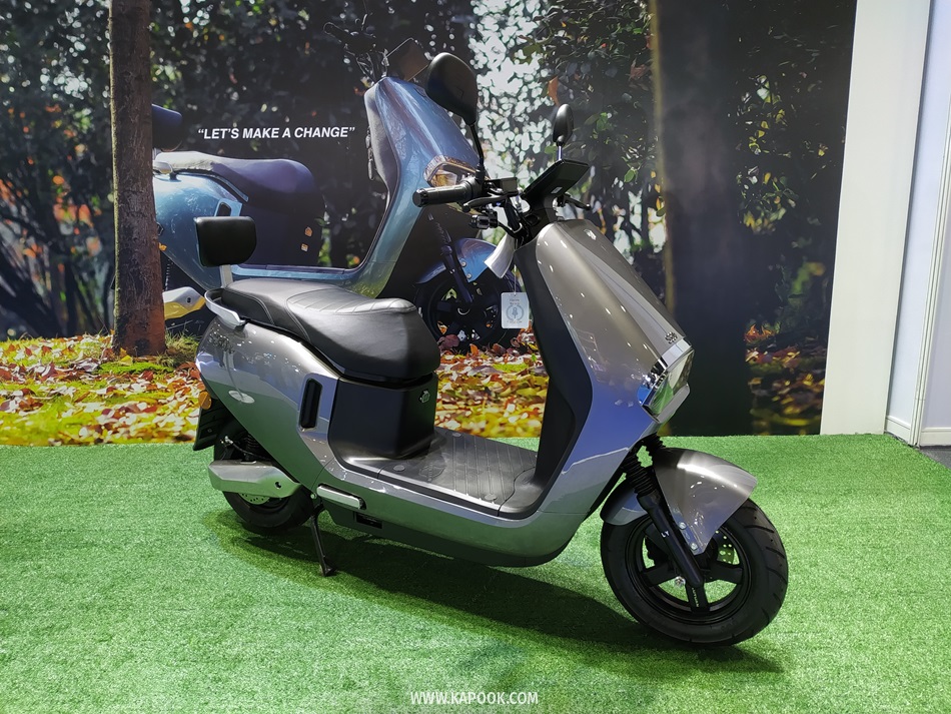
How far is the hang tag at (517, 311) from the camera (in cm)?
157.0
